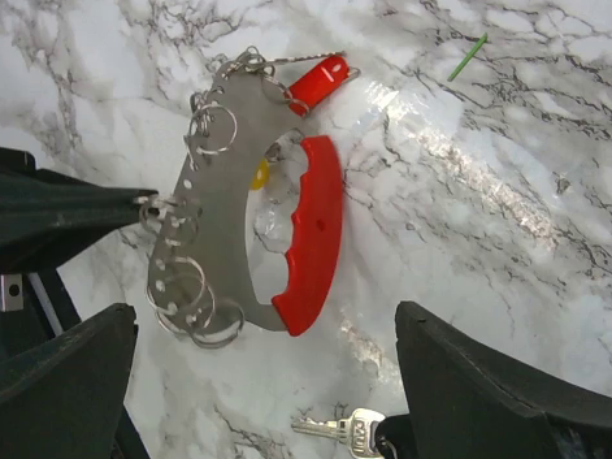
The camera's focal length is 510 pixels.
### What's the camera depth reading for the small green stick?
25.1 centimetres

### how far forward must the claw go to be level with the silver key at pixel (352, 432)
1.2 centimetres

### Which way is the silver key at pixel (352, 432) from the gripper, left or right?
right

### From the wrist camera view, is the small green stick on the gripper's left side?
nope

